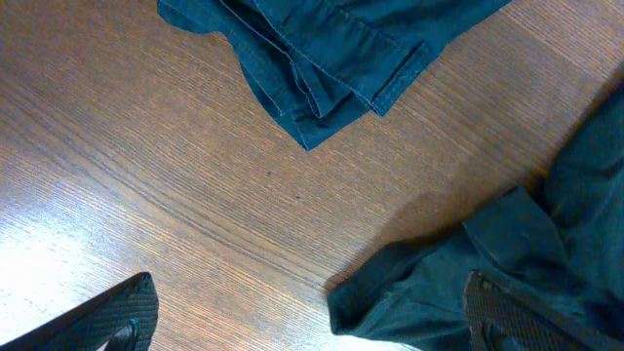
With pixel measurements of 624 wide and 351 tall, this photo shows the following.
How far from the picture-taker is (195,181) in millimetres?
248

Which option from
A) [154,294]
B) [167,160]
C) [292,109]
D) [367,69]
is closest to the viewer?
[154,294]

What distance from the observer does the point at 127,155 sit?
0.243m

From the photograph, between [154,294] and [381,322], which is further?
[381,322]

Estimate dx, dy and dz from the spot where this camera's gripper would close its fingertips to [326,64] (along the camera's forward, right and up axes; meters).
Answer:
(0.113, 0.010, 0.107)

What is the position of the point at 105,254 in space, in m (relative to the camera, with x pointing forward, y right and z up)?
(0.252, -0.166, -0.063)

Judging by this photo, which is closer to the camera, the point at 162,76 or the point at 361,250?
the point at 162,76

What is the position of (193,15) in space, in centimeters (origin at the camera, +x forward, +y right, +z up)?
(21.4, -8.1, 11.0)

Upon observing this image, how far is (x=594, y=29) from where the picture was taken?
0.248 m

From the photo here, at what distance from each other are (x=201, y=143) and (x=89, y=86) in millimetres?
92

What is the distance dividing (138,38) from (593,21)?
0.350m

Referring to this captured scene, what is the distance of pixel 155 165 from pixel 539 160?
0.311m

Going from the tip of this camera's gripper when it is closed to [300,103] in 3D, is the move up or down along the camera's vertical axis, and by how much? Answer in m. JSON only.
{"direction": "up", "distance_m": 0.085}

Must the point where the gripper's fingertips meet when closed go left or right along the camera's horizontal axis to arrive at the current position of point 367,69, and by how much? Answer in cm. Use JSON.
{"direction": "right", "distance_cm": 3.6}

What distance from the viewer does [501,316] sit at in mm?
78

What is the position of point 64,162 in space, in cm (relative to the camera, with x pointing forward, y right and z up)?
(24.1, -19.0, 1.1)

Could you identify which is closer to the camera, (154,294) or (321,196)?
(154,294)

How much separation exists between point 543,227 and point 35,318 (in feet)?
1.364

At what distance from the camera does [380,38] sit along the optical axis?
202 millimetres

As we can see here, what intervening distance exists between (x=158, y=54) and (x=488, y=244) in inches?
11.45

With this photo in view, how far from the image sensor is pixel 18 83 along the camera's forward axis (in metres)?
0.231

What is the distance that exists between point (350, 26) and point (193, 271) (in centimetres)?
21.9

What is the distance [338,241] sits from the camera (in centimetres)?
26.1

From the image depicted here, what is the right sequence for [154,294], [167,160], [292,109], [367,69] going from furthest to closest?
[167,160] → [292,109] → [367,69] → [154,294]

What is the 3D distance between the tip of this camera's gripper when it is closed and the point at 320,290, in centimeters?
18.1

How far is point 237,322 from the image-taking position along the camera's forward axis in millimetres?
266

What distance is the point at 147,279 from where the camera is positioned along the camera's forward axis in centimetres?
9.1
